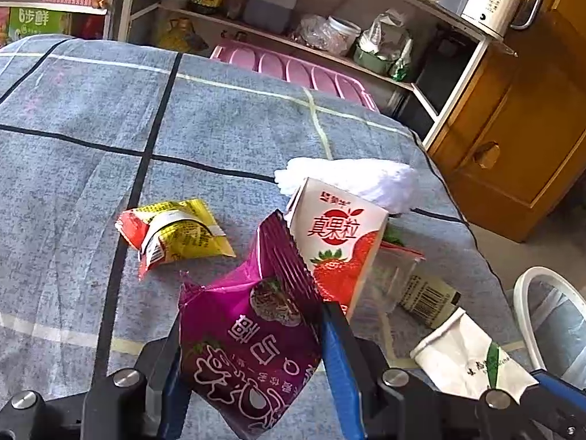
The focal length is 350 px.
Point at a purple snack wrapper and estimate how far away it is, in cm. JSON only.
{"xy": [253, 334], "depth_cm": 9.7}
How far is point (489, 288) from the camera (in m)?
0.274
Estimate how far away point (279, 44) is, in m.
1.142
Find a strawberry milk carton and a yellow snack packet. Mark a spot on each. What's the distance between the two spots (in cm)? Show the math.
Strawberry milk carton: at (339, 245), depth: about 18.1 cm
Yellow snack packet: at (175, 233), depth: about 18.6 cm
Gap in the image plane: about 8.7 cm
Depth gap = 18.6 - 18.1 = 0.5 cm
Total distance = sqrt(gap in the image plane^2 + depth gap^2) = sqrt(8.7^2 + 0.5^2) = 8.7 cm
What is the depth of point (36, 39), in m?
0.357
